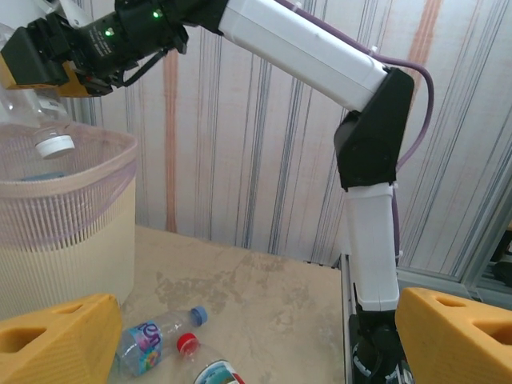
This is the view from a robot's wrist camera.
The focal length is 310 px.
<question>Before approaching the bottle seen at column 150, row 342, how far must I move horizontally and vertically to be lined up?
A: right by 15.3 cm, then up by 32.6 cm
B: left by 15.3 cm, then up by 32.6 cm
C: right by 15.3 cm, then down by 32.6 cm
D: left by 15.3 cm, then down by 32.6 cm</question>
<answer>D: left by 15.3 cm, then down by 32.6 cm</answer>
<question>How far back from the lens is the bottle seen at column 150, row 342?
A: 45.2 cm
B: 23.7 cm</question>
<answer>A: 45.2 cm</answer>
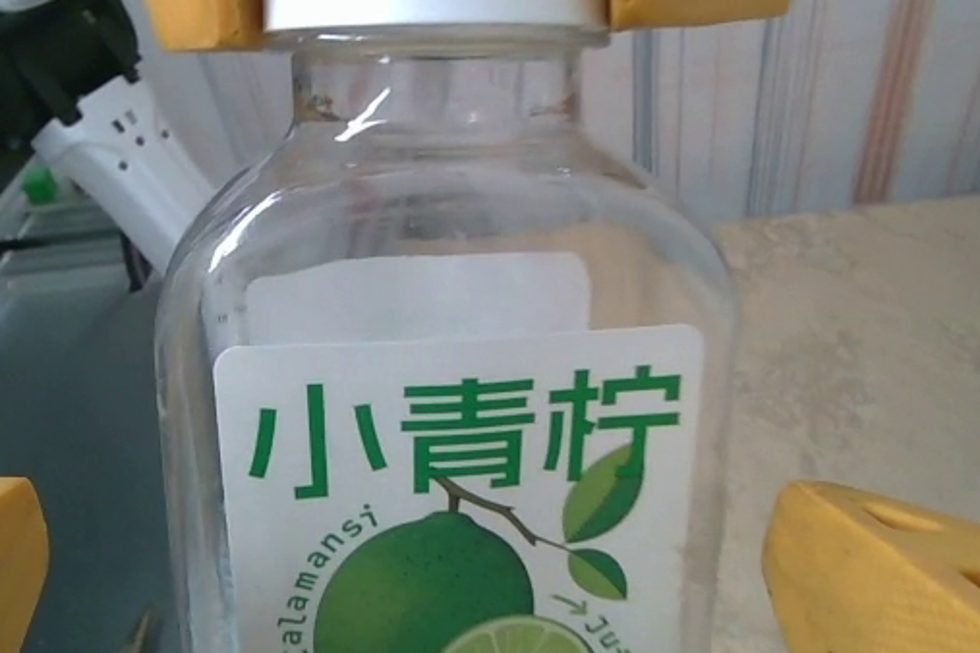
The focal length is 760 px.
<question>Before approaching the lime-label bottle seen at column 447, row 327, how far must I move horizontally and vertically to be lined up?
A: right by 0.4 cm, then up by 2.9 cm
B: right by 0.4 cm, then down by 2.9 cm</question>
<answer>A: right by 0.4 cm, then up by 2.9 cm</answer>
<question>How far back from the lens is the lime-label bottle seen at column 447, row 327?
A: 7.8 cm
B: 3.4 cm
C: 5.2 cm</question>
<answer>A: 7.8 cm</answer>
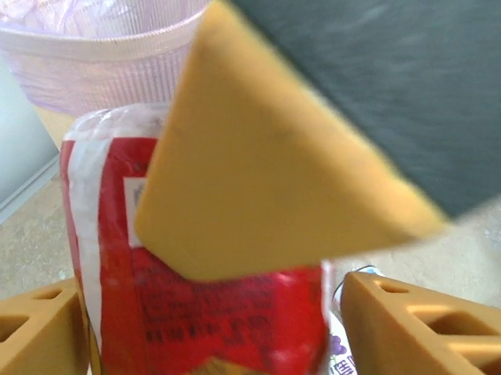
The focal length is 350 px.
<question>How far back from the lens is the red label seen at column 167, row 322?
A: 4.1 cm
B: 6.5 cm
C: 10.3 cm
D: 16.3 cm</question>
<answer>B: 6.5 cm</answer>
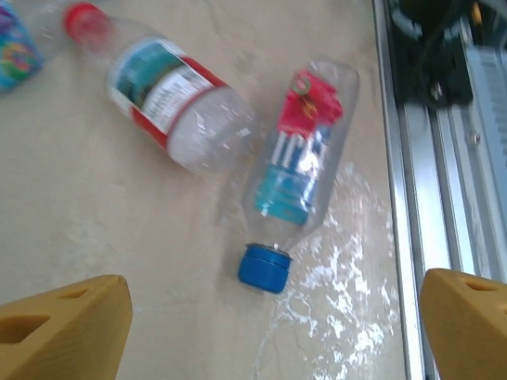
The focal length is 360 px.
<question>How far back from the lens is the bottle seen at column 286, row 198?
A: 47.3 cm
B: 10.5 cm
C: 22.2 cm</question>
<answer>C: 22.2 cm</answer>
